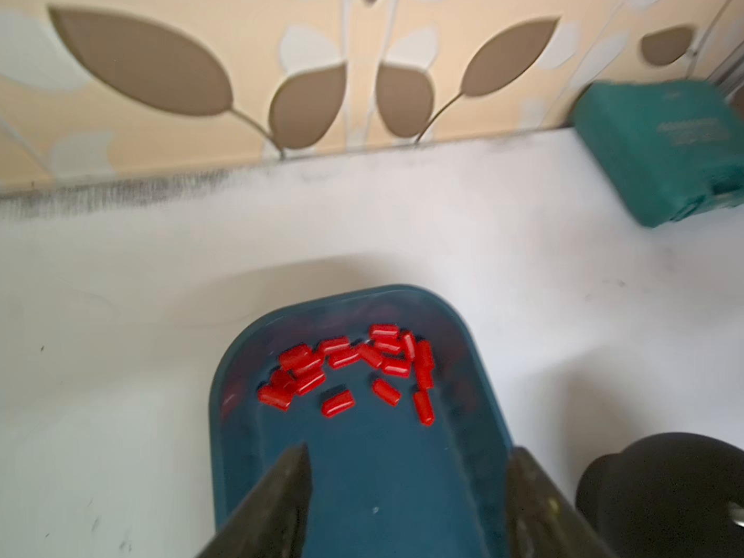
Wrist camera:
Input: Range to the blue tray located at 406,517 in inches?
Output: 9.5
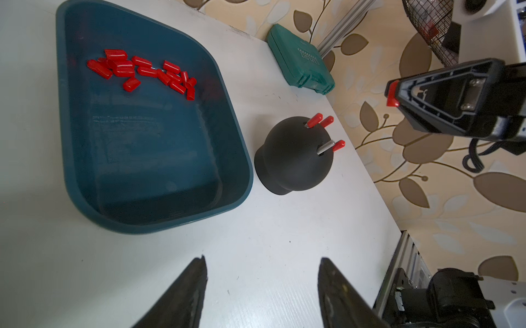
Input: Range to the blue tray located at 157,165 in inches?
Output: 8.9
